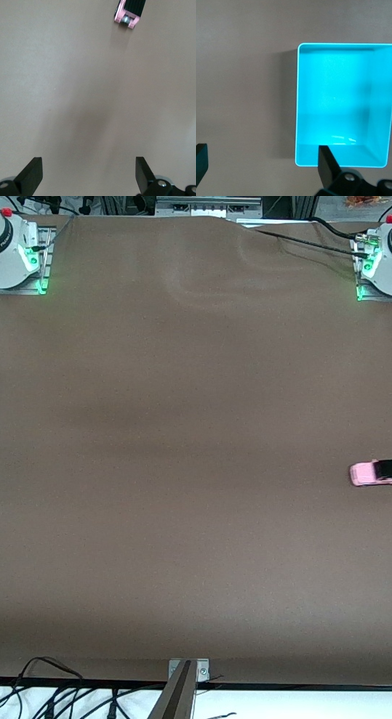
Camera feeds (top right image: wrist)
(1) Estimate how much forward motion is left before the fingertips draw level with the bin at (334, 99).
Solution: Approximately 39.5 centimetres
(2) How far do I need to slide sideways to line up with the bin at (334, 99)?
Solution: Right by 18.5 centimetres
